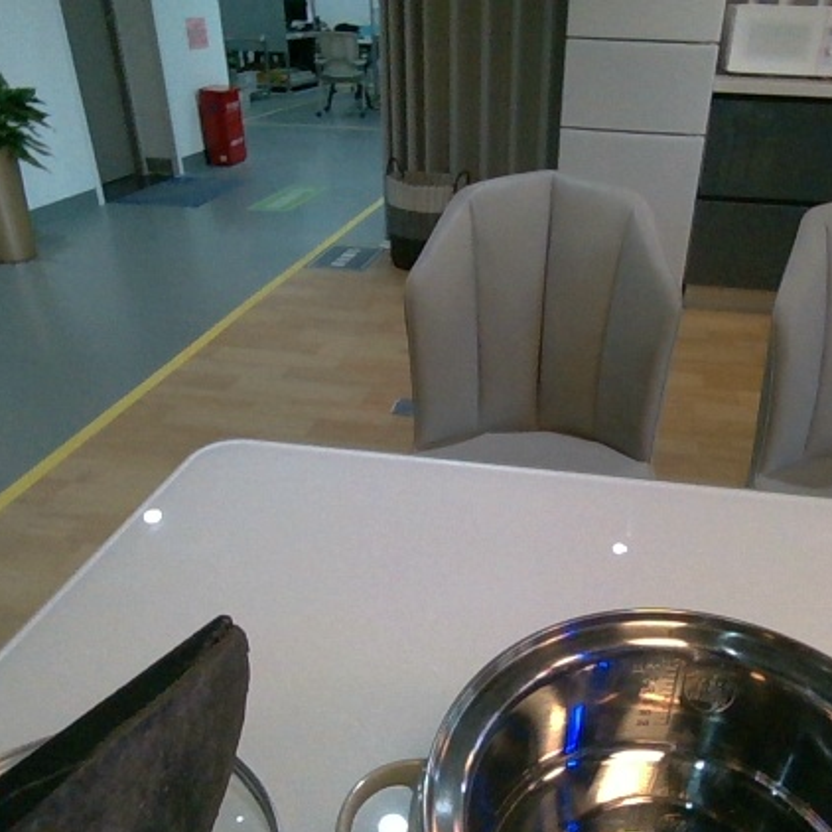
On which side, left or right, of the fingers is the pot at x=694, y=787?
Right

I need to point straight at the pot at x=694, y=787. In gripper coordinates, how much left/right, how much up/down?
9.9 centimeters to the right; 28.2 centimeters down

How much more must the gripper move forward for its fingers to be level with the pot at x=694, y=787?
20.4 centimeters

